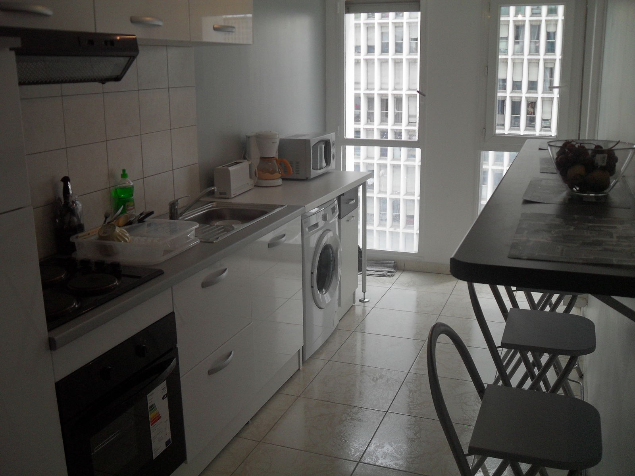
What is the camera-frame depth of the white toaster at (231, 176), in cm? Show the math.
Opposite edges: (213, 181), (253, 181)
Real size across the view ≈ 23.4 cm
Apparent size = 253 − 213 = 40 px
Focal length ≈ 640 px
Distance = focal length × real size ÷ apparent size = 640 × 23.4 ÷ 40 = 374.4 cm
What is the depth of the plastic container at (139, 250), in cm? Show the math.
Opposite edges: (75, 253), (198, 226)
Real size across the view ≈ 49.7 cm
Apparent size = √((198 − 75)² + (253 − 226)²) = 126 px
Distance = focal length × real size ÷ apparent size = 640 × 49.7 ÷ 126 = 252.4 cm
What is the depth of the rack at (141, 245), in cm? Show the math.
Opposite edges: (75, 254), (197, 227)
Real size across the view ≈ 49.3 cm
Apparent size = √((197 − 75)² + (254 − 227)²) = 125 px
Distance = focal length × real size ÷ apparent size = 640 × 49.3 ÷ 125 = 252.4 cm
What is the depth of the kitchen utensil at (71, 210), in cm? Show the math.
Opposite edges: (69, 176), (68, 255)
Real size across the view ≈ 30.9 cm
Apparent size = √((69 − 68)² + (255 − 176)²) = 79 px
Distance = focal length × real size ÷ apparent size = 640 × 30.9 ÷ 79 = 250.3 cm
